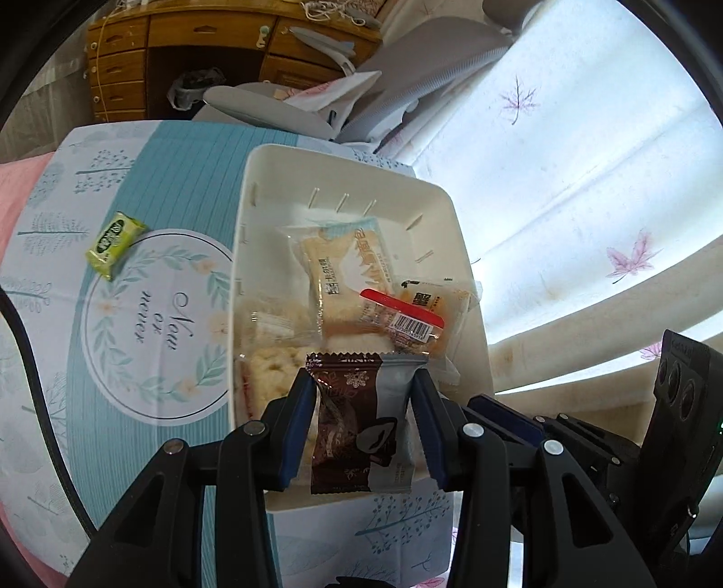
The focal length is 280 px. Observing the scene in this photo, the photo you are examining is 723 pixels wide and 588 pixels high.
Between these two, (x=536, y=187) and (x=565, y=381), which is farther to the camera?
(x=536, y=187)

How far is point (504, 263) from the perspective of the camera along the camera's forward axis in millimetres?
287

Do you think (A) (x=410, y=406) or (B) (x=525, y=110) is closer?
(A) (x=410, y=406)

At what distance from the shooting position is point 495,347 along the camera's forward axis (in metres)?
0.28

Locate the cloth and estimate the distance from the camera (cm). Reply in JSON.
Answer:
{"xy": [136, 339], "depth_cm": 20.9}

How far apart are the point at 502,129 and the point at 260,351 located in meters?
0.37

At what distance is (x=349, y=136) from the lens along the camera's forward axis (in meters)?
0.50

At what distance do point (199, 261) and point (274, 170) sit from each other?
0.13 m

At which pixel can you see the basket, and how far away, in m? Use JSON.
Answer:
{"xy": [343, 164], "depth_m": 0.278}

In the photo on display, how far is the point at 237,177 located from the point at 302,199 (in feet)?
0.32

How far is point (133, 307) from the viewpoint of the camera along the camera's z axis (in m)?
0.21

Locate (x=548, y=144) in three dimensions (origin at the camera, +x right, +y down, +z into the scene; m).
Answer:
(0.209, -0.180, 0.215)

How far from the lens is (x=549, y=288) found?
0.752 ft

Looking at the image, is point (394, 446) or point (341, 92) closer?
point (394, 446)

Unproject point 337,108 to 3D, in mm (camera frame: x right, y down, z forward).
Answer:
(-48, -423, 481)

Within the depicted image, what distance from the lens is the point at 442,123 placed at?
38.5 cm

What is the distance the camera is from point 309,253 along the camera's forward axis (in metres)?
0.28

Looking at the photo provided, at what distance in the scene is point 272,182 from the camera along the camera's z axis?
0.29 metres
